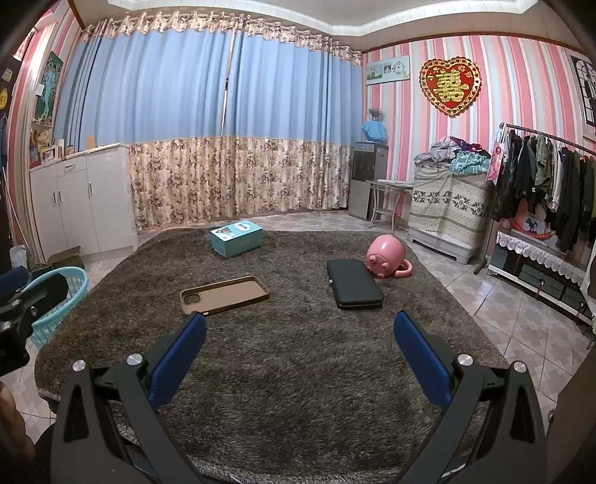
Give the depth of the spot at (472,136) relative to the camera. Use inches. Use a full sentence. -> The range from the camera to the spot at (472,136) is 66.6 in.
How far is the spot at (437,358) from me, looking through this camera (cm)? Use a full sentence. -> Relative to the camera, the spot at (437,358) sits at a depth of 6.6 cm.
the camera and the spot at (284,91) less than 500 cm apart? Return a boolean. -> True
